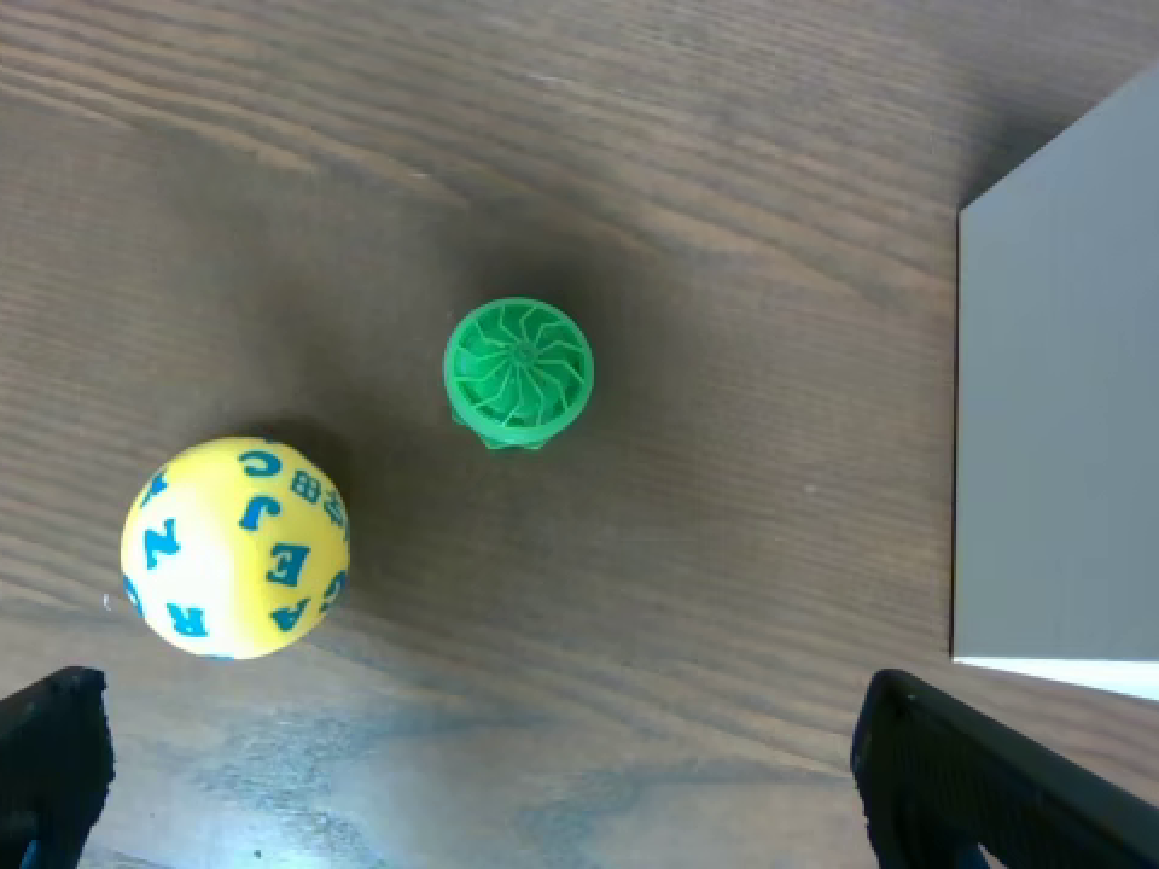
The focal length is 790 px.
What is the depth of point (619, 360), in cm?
30.0
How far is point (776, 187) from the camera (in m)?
0.326
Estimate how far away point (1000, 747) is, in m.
0.072
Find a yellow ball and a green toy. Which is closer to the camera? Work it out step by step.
Yellow ball: at (237, 517), depth ≈ 21.0 cm
Green toy: at (517, 351), depth ≈ 26.7 cm
Comparison: 21.0 < 26.7
Answer: yellow ball
